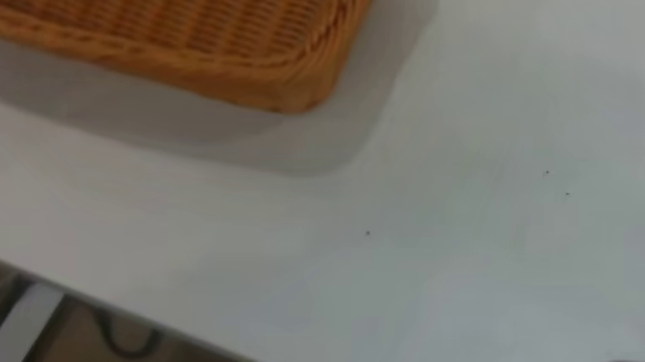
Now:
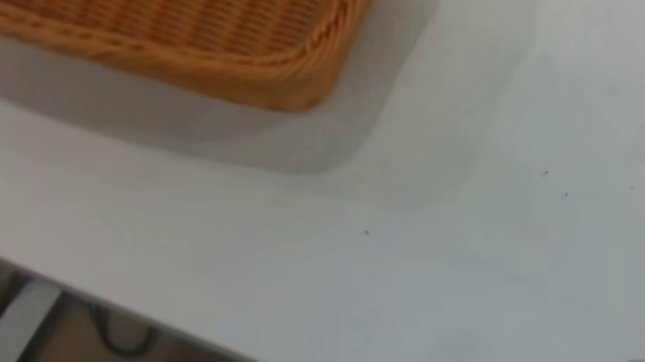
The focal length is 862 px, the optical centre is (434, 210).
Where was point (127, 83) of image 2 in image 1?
[127, 85]
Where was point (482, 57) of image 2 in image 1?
[482, 57]
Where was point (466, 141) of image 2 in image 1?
[467, 141]
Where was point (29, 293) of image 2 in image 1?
[32, 296]
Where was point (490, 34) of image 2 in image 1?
[491, 34]
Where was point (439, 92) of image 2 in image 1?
[440, 92]
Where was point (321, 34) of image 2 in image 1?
[321, 35]
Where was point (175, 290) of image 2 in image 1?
[177, 292]
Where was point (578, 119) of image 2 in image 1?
[580, 118]
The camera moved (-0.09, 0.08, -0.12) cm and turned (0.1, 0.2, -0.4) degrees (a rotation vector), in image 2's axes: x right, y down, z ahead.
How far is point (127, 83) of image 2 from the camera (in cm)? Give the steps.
In image 1: (127, 85)
Lens distortion: small
With the camera's turn undone = (127, 85) rotated by (-0.1, -0.2, 0.4) degrees = (125, 84)
Disparity in x = 125 - 127 = -2 px, too small to triangulate
Depth by eye ≈ 49.5 cm
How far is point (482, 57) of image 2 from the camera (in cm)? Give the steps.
In image 1: (482, 57)
Lens distortion: small
With the camera's turn undone = (482, 57) rotated by (-0.1, -0.2, 0.4) degrees = (480, 59)
Disparity in x = 480 - 482 = -2 px, too small to triangulate
Depth by eye ≈ 49.8 cm
